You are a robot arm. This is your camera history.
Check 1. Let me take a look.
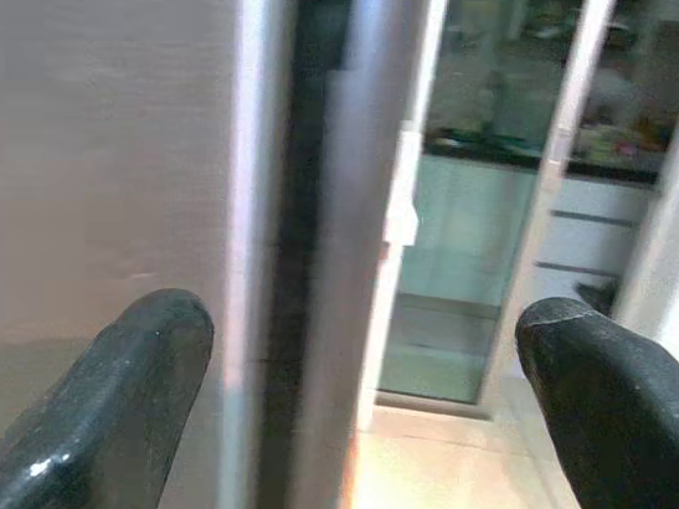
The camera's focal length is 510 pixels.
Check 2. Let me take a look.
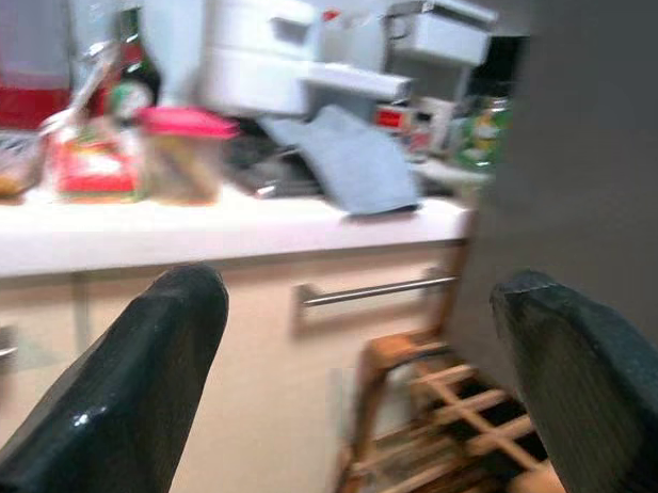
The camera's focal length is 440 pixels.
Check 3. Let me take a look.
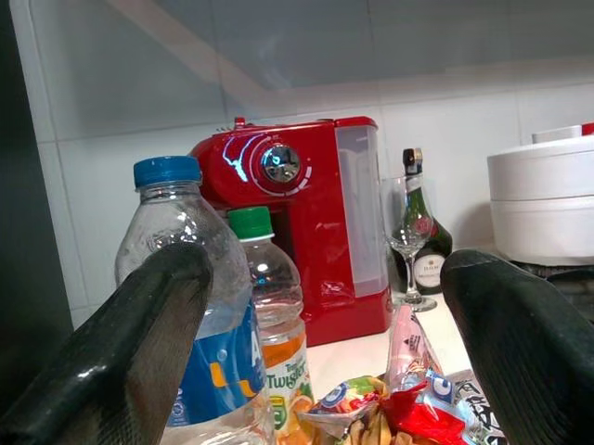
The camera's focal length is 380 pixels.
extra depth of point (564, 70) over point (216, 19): 18.2 cm
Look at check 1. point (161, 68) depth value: 10.6 cm
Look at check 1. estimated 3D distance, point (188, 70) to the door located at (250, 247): 4.3 cm
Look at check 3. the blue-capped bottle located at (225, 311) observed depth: 15.8 cm
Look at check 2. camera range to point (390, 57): 85.3 cm
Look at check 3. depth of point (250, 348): 16.7 cm
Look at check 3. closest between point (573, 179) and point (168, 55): Point (573, 179)
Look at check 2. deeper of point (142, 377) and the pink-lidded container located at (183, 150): The pink-lidded container located at (183, 150)
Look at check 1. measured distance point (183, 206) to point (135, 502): 6.8 cm
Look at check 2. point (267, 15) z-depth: 61.3 cm
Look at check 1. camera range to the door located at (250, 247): 12.6 cm
